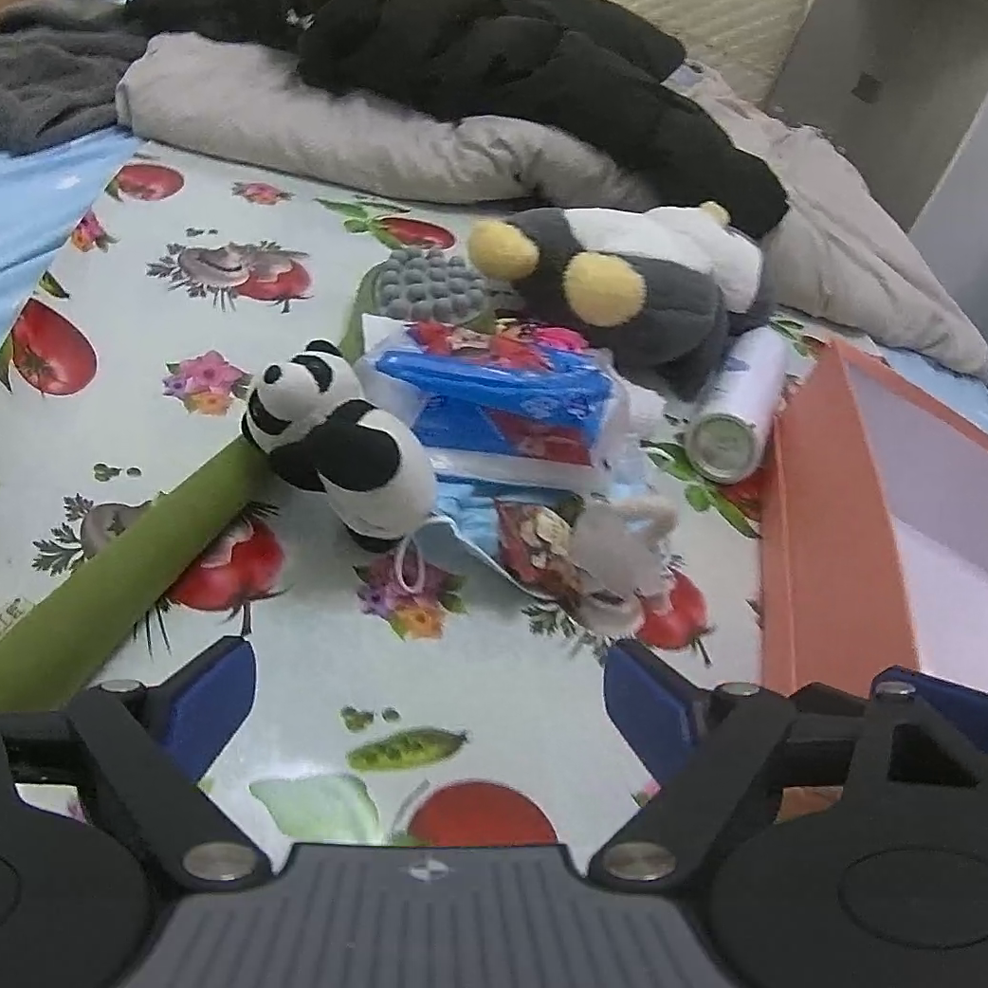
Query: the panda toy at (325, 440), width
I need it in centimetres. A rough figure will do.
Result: Probably around 6 cm.
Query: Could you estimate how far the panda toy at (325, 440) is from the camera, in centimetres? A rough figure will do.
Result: Around 32 cm.
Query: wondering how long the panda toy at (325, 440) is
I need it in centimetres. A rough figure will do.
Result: Around 11 cm long.
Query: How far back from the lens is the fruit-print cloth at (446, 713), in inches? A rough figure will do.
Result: Looks like 13 in.
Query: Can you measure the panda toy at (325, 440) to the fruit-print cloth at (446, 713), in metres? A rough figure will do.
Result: Just about 0.14 m.
